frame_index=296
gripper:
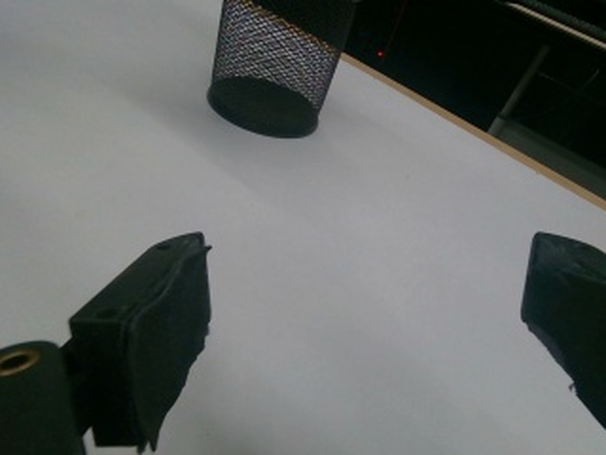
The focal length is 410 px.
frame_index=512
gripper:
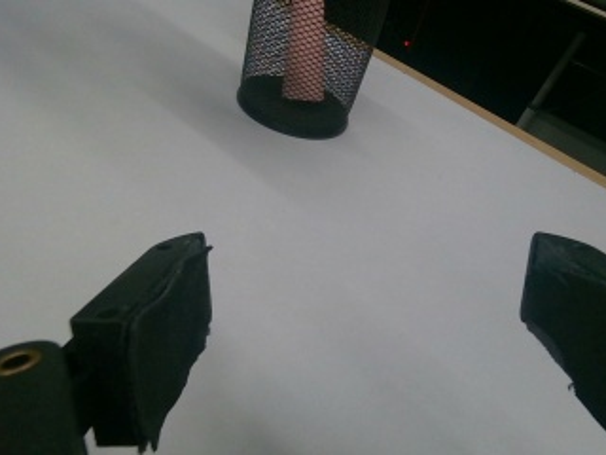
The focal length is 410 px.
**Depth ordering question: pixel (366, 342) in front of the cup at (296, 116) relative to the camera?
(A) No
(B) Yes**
(B) Yes

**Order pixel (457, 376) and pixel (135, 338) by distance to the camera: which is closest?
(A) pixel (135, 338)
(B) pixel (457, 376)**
(A) pixel (135, 338)

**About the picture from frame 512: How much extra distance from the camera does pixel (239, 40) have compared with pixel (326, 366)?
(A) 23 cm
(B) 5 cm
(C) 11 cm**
(A) 23 cm

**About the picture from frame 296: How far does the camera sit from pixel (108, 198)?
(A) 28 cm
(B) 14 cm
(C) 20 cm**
(C) 20 cm

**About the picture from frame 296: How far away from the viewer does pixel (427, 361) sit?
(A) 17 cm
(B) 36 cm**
(A) 17 cm

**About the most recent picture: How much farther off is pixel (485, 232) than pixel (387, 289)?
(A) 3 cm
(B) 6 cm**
(B) 6 cm

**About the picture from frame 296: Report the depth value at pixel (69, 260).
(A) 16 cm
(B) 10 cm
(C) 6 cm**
(A) 16 cm

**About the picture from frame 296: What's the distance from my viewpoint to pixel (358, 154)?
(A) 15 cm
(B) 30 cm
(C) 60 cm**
(B) 30 cm

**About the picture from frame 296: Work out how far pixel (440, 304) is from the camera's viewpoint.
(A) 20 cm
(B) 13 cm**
(A) 20 cm

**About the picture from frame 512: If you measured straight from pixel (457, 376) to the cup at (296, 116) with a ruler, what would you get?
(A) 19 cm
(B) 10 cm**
(A) 19 cm

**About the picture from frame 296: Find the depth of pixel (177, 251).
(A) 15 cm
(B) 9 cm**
(B) 9 cm

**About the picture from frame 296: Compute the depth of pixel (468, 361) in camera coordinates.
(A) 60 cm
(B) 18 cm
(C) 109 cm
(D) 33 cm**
(B) 18 cm

